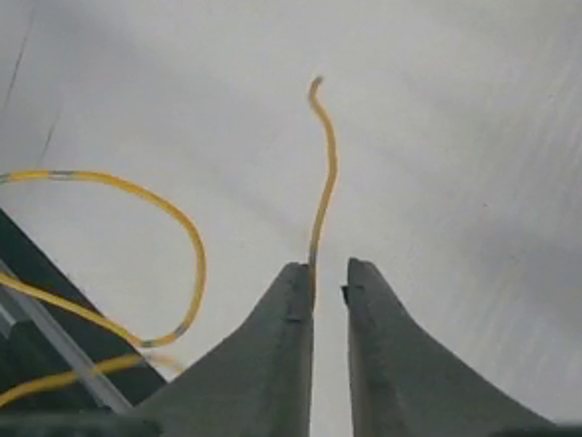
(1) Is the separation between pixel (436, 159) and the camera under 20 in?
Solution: Yes
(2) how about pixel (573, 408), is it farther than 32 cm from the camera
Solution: No
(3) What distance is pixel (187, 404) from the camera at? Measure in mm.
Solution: 84 mm
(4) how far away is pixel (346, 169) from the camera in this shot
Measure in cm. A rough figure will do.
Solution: 24 cm
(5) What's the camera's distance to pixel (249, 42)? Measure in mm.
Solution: 270 mm
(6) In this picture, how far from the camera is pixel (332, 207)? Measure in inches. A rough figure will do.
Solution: 10 in
